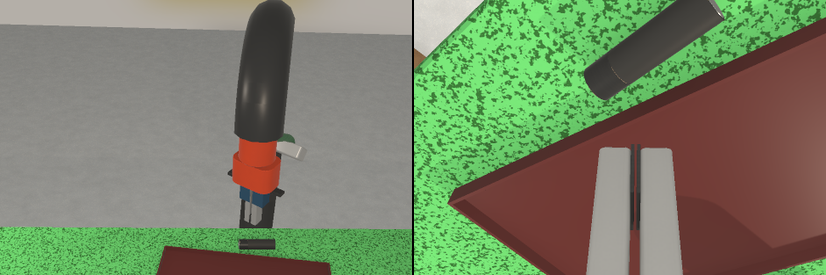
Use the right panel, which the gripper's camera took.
### In the direction the gripper is pointing, how far off is the tray seen at (739,158)? Measure in cm. Roughly is fine. Spell it out.
six centimetres

### is the tray seen at (739,158) on the gripper's right side
Return a boolean.
true

